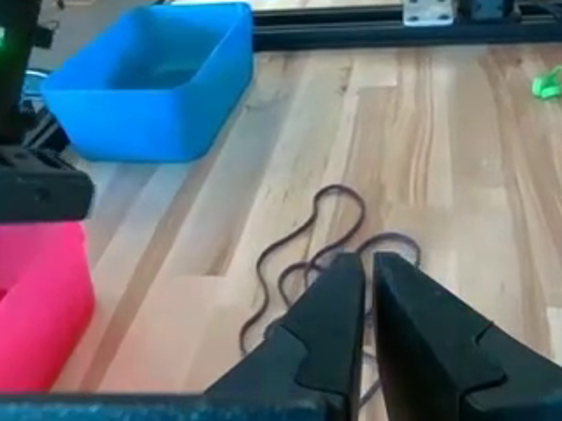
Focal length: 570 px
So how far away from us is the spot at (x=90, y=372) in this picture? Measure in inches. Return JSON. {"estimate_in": 11.9}
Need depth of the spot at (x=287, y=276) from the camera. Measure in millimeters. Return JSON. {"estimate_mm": 335}
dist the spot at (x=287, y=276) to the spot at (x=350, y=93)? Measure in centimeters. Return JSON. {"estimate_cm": 22.7}
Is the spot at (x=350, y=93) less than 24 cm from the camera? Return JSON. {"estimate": false}
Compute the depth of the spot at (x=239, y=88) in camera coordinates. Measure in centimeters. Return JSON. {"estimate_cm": 51.4}
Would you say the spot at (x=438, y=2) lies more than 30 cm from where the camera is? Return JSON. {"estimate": true}
